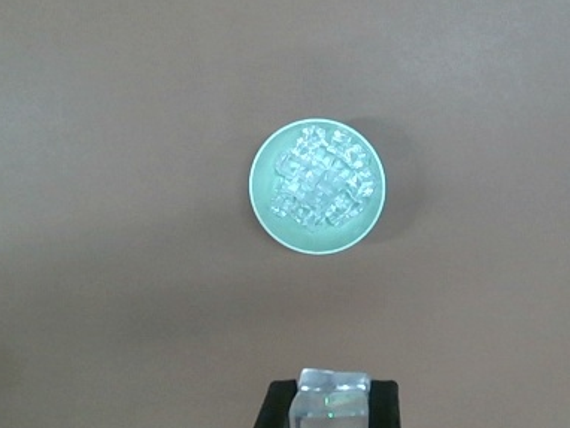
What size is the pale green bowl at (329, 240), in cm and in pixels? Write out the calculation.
Physical size ≈ 13.7 cm
Endpoints: (317, 118), (317, 254)
Size in the image = 254 - 118 = 136 px
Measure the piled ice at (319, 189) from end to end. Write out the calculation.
Physical size ≈ 10.5 cm
Endpoints: (303, 225), (345, 133)
Size in the image = sqrt((345 - 303)^2 + (225 - 133)^2) = 101 px
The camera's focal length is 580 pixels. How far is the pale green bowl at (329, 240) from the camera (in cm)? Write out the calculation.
Depth = focal length * physical size / size in the image = 580 * 13.7 / 136 = 58.4 cm
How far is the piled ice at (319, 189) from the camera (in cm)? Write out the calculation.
Depth = focal length * physical size / size in the image = 580 * 10.5 / 101 = 60.3 cm
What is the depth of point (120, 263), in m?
0.642
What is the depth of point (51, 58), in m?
0.610
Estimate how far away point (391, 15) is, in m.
0.590
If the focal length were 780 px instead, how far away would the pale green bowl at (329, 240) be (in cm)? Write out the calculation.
Depth = focal length * physical size / size in the image = 780 * 13.7 / 136 = 78.6 cm
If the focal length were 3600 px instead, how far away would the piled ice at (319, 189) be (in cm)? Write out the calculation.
Depth = focal length * physical size / size in the image = 3600 * 10.5 / 101 = 374.3 cm
